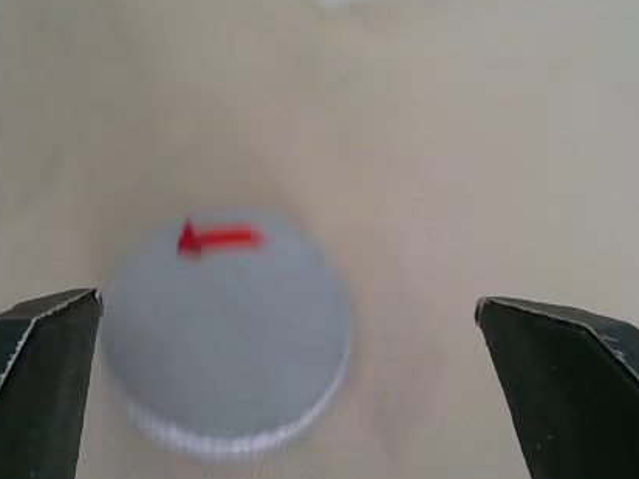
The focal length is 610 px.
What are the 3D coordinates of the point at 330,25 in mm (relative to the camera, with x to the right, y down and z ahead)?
(4, -77, 222)

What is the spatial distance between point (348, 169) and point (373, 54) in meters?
0.055

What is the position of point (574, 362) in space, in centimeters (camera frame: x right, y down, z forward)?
(3.2, 1.6, 8.0)

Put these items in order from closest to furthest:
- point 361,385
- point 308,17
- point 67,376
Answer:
point 67,376
point 361,385
point 308,17

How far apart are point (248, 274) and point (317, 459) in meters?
0.048

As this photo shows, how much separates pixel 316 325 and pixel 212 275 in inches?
1.12

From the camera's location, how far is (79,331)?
89 millimetres

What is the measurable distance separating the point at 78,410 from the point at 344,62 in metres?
0.161

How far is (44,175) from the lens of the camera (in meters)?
0.164

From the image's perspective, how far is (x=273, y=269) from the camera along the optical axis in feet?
0.513

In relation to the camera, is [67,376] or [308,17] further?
[308,17]

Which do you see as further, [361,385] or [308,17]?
[308,17]

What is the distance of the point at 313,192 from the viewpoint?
179mm

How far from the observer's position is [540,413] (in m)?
0.088

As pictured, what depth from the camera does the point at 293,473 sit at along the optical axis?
0.441 feet

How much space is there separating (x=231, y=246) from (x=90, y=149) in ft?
0.176

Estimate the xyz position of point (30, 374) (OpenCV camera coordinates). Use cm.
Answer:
(-3.4, 1.6, 6.8)

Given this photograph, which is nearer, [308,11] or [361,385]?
[361,385]

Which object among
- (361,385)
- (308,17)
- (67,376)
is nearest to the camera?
(67,376)

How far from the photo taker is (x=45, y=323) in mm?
74

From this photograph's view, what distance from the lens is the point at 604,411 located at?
0.075m

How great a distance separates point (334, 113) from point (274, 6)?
5.1cm

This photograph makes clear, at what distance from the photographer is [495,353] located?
10.0cm
